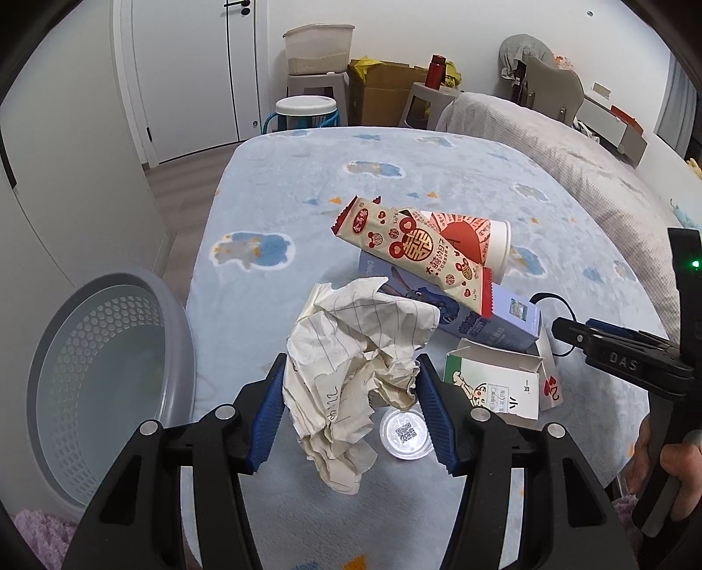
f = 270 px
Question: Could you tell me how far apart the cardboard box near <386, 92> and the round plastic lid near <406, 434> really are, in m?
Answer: 1.517 m

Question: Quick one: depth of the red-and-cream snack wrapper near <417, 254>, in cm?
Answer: 17.0 cm

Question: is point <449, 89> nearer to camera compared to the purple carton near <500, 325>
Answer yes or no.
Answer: no

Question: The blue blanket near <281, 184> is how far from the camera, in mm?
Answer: 329 mm

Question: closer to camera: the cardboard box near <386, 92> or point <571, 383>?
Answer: point <571, 383>

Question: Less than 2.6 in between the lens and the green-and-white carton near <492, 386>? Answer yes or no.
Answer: no

